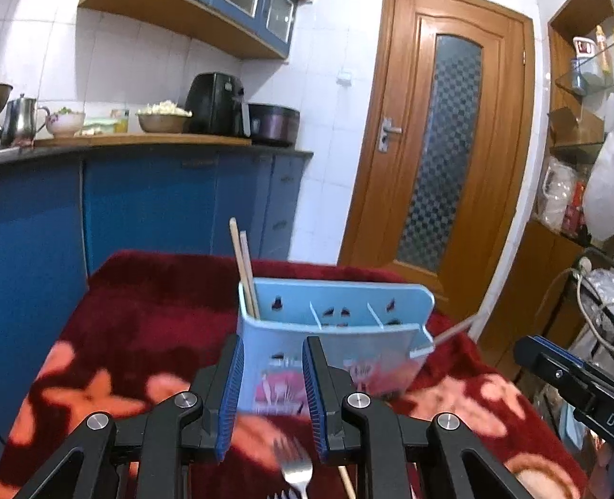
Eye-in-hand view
- Of the two, the spot at pixel (289, 44) and the spot at pixel (79, 366), which one is farther back?
1) the spot at pixel (79, 366)
2) the spot at pixel (289, 44)
- 2
- In this image, is the spot at pixel (88, 273) over 30 centimeters away from the camera?
1) No
2) Yes
- 2
- Camera distance of the spot at pixel (463, 178)?
1) 132.5 centimeters
2) 18.2 centimeters
3) 35.3 centimeters
4) 68.4 centimeters
- 1
- The spot at pixel (360, 402) is how far from the camera?
1) 15.7 centimeters
2) 3.6 centimeters
3) 1.8 centimeters
4) 7.6 centimeters
- 4
- What depth would a depth sensor at the camera report for the spot at pixel (256, 134)?
1) 132.8 centimeters
2) 71.9 centimeters
3) 245.3 centimeters
- 1
